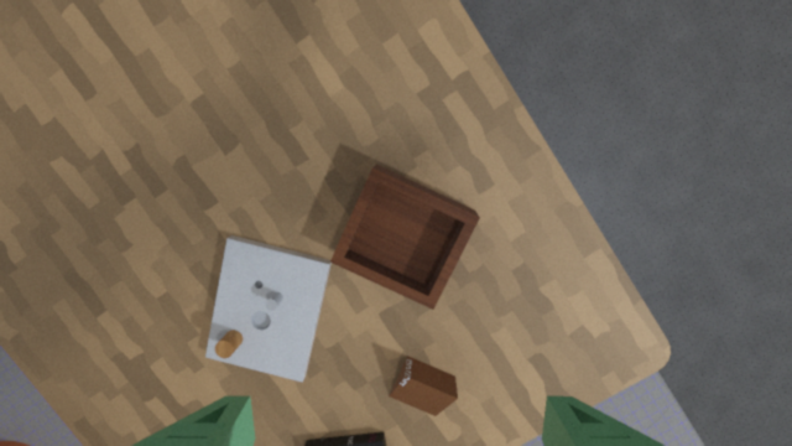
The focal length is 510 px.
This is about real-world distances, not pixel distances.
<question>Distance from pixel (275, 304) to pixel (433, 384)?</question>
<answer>13 centimetres</answer>
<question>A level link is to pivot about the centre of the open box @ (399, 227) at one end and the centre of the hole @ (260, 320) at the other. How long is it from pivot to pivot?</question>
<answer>13 centimetres</answer>
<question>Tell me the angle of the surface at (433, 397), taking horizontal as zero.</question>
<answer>41 degrees</answer>
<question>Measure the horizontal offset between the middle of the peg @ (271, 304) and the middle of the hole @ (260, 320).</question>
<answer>2 centimetres</answer>
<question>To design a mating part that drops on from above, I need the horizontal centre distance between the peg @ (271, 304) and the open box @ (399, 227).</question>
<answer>11 centimetres</answer>
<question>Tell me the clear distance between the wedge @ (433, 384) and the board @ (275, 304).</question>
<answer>7 centimetres</answer>
